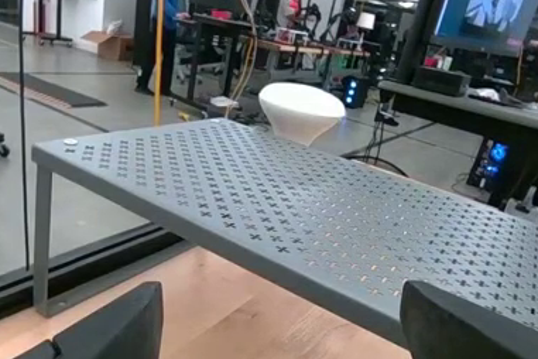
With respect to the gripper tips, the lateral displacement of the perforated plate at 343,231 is 0.052 m right.
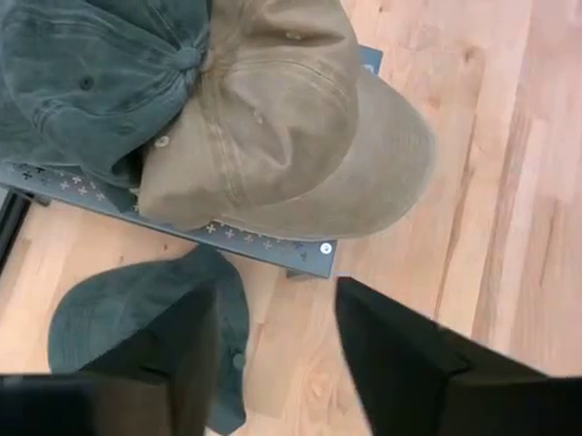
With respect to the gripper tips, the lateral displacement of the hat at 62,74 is 0.117 m left.
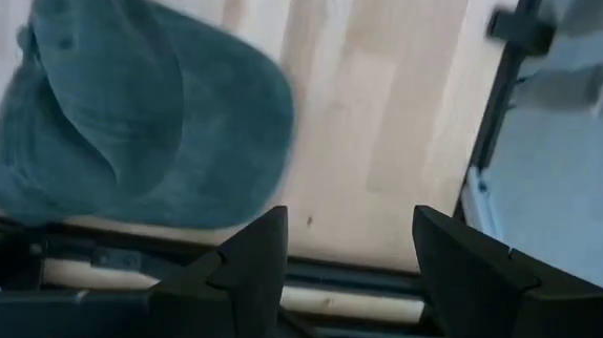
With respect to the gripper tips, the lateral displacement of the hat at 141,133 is 0.120 m left.
